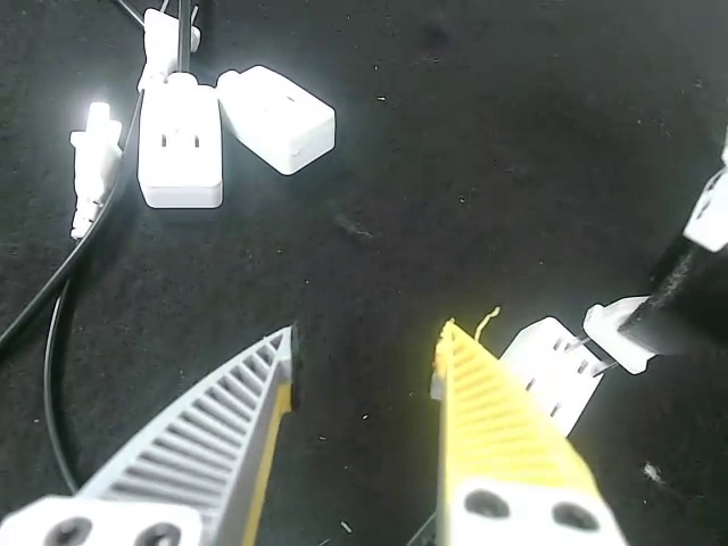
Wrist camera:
Input: Find the distance between the loose white corded plug near x=94, y=137 and the camera. Roughly is fine.
Output: 20 cm.
Input: Could you estimate how far the plain white block near x=279, y=120 is from the camera? Roughly is fine.
Output: 22 cm.
Input: Judging from the image, how far is the plain white block near x=279, y=120 from the white two-slot socket near x=180, y=137? Roughly is fine.
Output: 4 cm.
Input: In this picture, how far from the camera is the socket block near x=552, y=364? Roughly is fine.
Output: 19 cm.
Input: I'd like the distance from the camera to the bare black table near x=455, y=171. Roughly is fine.
Output: 25 cm.
Input: Work out how far the white two-slot socket near x=180, y=137 is from the camera's viewpoint. Roughly is fine.
Output: 21 cm.
Input: how far away is the spot at pixel x=643, y=164 from the camera in this shot
Roughly is fine.
Output: 28 cm.
Input: Pick the nearer of the spot at pixel x=203, y=499 and the spot at pixel x=615, y=175.
Output: The spot at pixel x=203, y=499.
